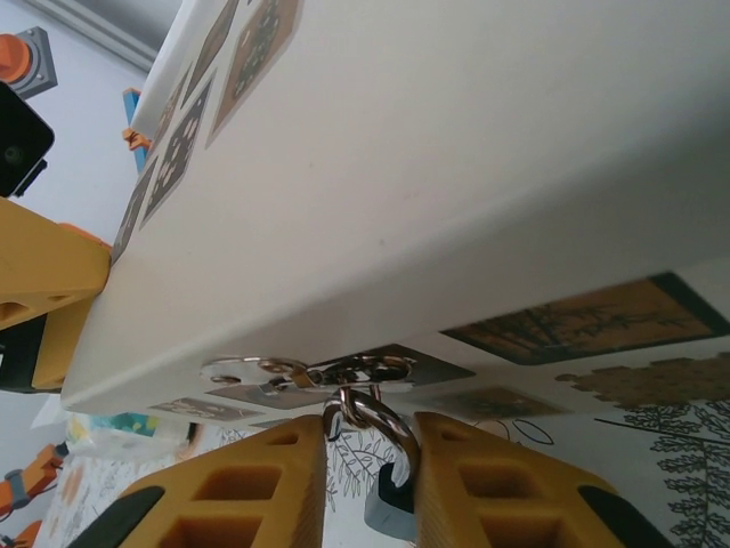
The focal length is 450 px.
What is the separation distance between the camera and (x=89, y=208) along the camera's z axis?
63.5 centimetres

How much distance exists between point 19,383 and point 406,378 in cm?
19.4

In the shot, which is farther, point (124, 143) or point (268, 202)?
point (124, 143)

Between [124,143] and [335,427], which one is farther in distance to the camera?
[124,143]

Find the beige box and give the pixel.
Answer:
(456, 171)

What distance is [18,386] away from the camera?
191 millimetres

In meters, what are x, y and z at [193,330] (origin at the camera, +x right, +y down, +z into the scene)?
(-0.027, 0.009, 0.069)

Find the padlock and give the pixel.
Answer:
(394, 436)

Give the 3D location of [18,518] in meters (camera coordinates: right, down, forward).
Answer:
(-0.433, 0.307, 0.557)

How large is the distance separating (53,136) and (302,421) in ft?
0.724

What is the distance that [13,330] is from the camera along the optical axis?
197 mm

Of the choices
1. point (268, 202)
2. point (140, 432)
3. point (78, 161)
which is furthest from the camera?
point (78, 161)

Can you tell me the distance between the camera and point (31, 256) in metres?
0.134

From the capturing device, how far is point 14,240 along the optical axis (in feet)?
0.433

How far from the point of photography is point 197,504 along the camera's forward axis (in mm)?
60

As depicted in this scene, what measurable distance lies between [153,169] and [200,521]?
4.92 inches

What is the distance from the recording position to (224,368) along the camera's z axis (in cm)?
7.2

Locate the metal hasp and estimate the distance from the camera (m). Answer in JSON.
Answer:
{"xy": [302, 371], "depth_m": 0.073}

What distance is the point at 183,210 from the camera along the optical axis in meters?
0.096

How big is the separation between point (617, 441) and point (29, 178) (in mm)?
265
